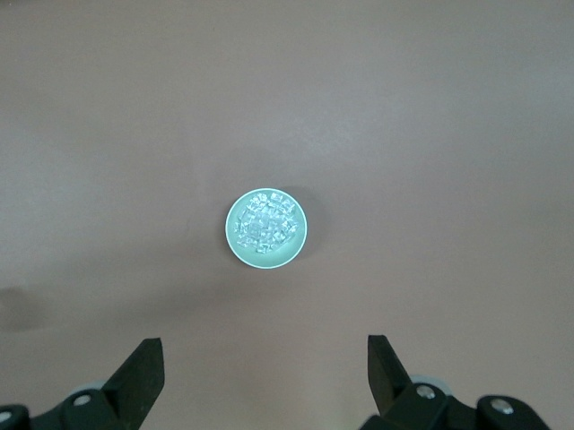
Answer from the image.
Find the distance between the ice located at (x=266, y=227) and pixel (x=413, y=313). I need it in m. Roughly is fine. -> Roughly 0.32 m in a straight line.
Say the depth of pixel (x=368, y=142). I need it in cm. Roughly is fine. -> 62 cm, roughly.
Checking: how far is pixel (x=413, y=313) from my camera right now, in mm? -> The camera is 652 mm from pixel (x=413, y=313).
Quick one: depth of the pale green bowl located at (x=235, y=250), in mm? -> It's about 584 mm away.
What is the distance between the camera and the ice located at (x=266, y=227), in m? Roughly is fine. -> 0.60 m, roughly.
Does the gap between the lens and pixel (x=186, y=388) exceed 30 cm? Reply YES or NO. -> YES
